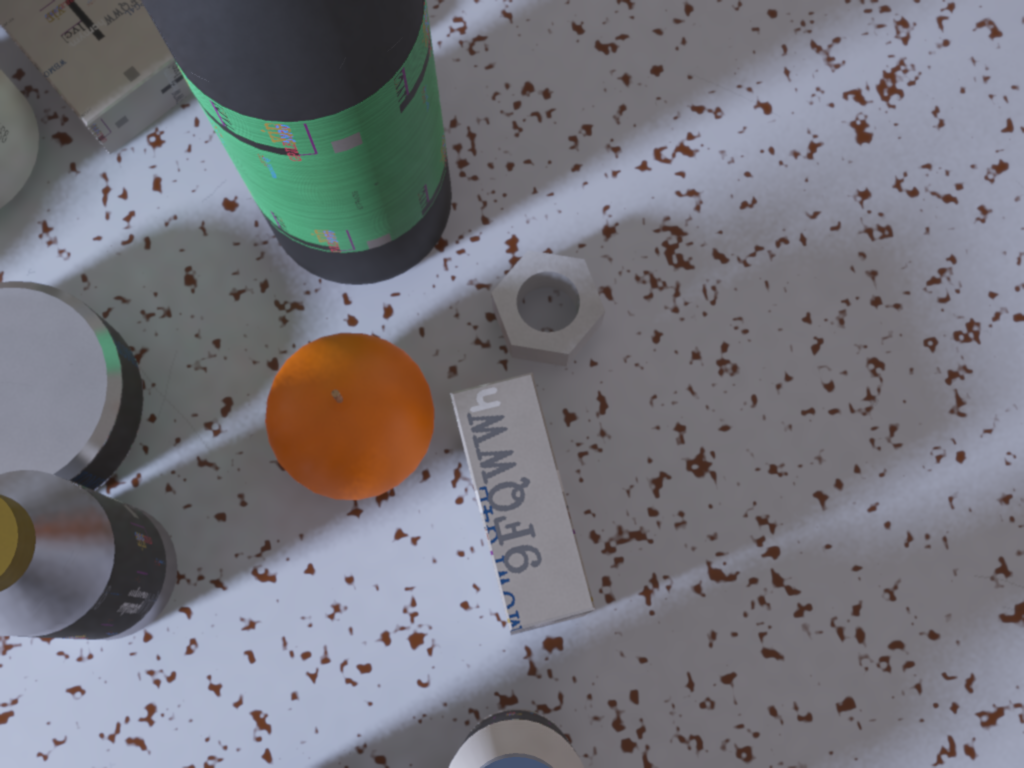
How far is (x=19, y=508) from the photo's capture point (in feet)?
1.135

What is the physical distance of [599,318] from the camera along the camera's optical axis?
458mm

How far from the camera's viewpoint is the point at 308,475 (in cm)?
42.1

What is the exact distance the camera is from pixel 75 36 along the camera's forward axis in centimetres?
47.4

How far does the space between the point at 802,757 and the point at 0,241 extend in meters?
0.375

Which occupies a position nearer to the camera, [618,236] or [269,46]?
[269,46]

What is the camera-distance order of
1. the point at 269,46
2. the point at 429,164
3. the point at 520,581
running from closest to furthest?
the point at 269,46, the point at 520,581, the point at 429,164

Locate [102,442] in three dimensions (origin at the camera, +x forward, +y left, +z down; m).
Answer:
(0.435, 0.150, 0.021)

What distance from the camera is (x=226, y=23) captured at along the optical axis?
0.292m

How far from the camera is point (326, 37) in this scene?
0.299 metres

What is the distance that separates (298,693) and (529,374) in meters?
0.153

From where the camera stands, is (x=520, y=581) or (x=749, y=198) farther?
(x=749, y=198)

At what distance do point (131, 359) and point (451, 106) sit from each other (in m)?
0.166

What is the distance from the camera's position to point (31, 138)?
1.580 ft

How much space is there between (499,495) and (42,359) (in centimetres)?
18.1

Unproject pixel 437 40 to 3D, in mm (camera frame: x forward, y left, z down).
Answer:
(505, 32, -146)

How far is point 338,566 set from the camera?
456 mm
